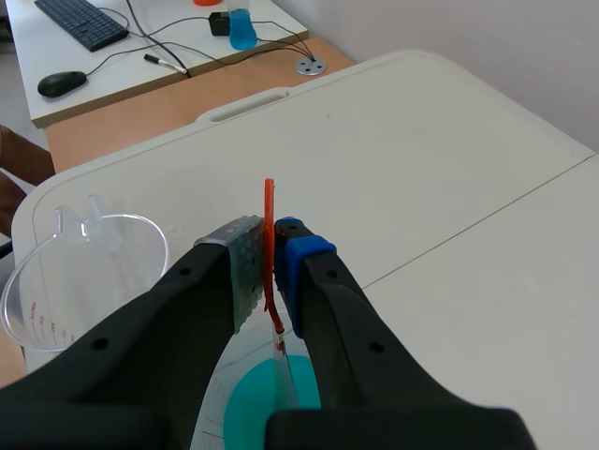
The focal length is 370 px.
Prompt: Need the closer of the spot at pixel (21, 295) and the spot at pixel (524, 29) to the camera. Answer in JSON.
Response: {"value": "spot at pixel (21, 295)"}

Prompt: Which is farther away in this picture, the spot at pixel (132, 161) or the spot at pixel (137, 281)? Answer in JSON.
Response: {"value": "spot at pixel (132, 161)"}

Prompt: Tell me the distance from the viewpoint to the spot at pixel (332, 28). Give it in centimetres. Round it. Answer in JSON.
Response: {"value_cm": 90}

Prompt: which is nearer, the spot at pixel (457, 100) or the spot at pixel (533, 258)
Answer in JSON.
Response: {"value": "spot at pixel (533, 258)"}

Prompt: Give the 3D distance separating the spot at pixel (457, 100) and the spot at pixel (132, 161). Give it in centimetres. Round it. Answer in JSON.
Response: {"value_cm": 38}

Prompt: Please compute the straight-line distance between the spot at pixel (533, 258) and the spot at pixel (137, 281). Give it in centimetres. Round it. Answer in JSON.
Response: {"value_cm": 34}

